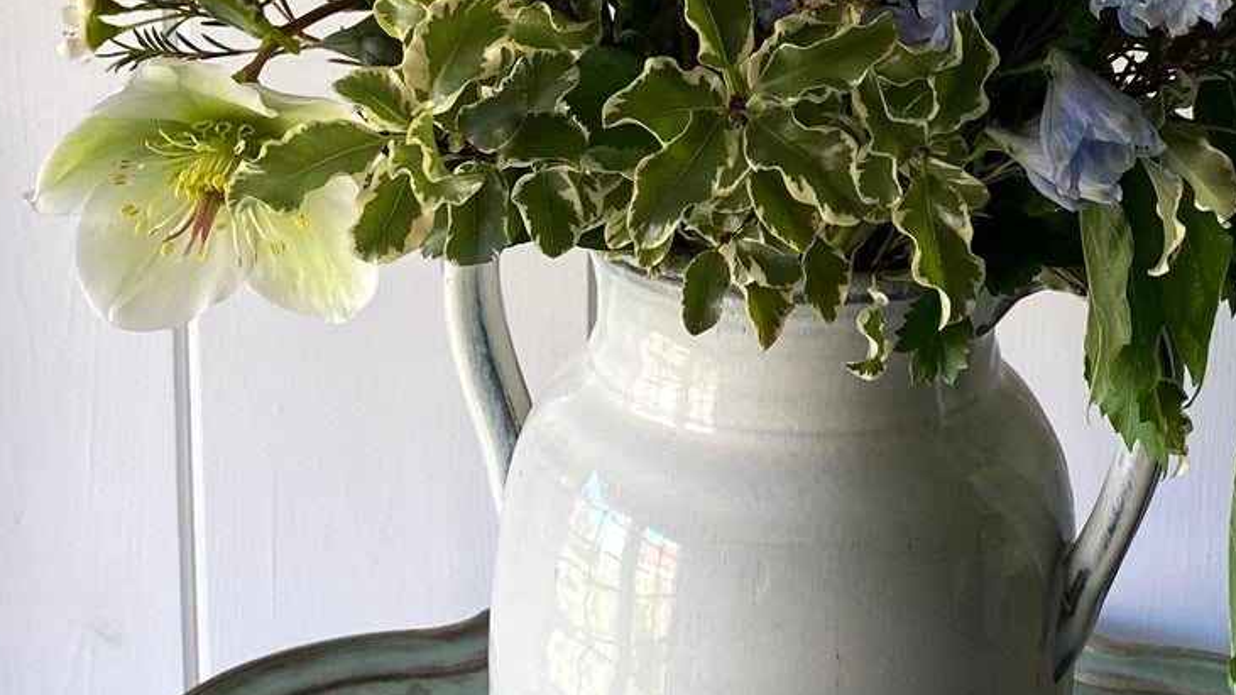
### How much is the width of the white hellebore flower at (200, 205)? Use centimetres.
Around 7.8 cm, I'd say.

